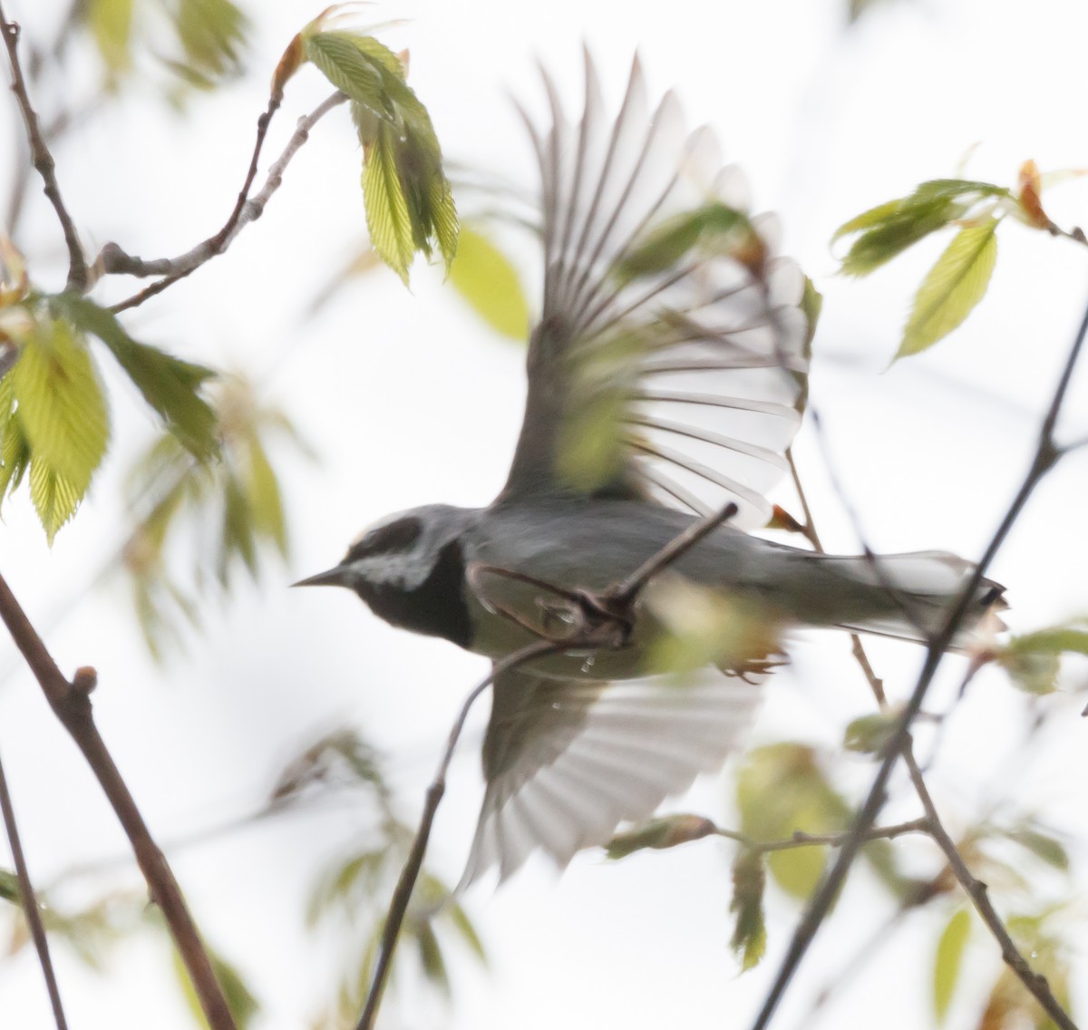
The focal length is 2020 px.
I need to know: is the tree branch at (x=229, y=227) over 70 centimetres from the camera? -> No
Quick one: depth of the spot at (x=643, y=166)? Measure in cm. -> 36.5 centimetres
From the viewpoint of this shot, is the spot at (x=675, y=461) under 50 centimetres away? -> Yes
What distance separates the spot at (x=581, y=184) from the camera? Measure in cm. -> 36.9 centimetres
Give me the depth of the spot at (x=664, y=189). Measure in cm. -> 36.5 centimetres
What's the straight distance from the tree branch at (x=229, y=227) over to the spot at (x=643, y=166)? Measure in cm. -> 8.9 centimetres
